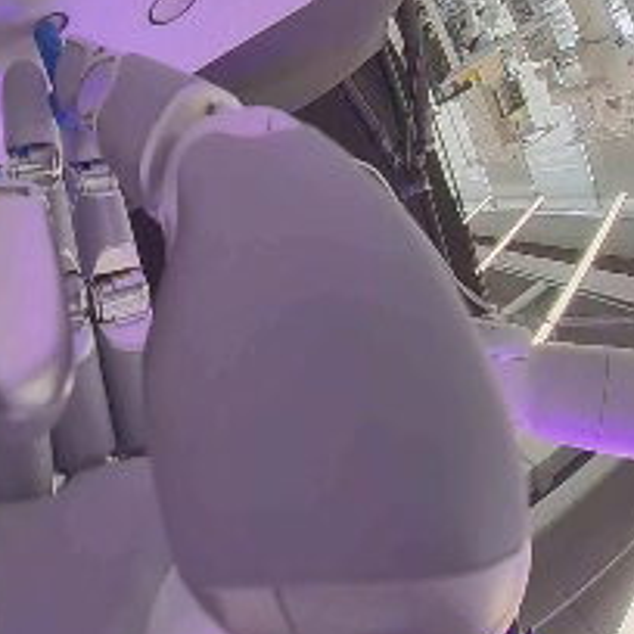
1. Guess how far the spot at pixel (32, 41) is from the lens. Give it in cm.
~10.2 cm.
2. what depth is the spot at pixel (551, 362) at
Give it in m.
~0.484 m.
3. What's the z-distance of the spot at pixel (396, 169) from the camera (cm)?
~72.6 cm.
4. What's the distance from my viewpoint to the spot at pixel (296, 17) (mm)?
~251 mm.
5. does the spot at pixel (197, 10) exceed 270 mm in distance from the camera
No.
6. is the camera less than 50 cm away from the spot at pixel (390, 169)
No.
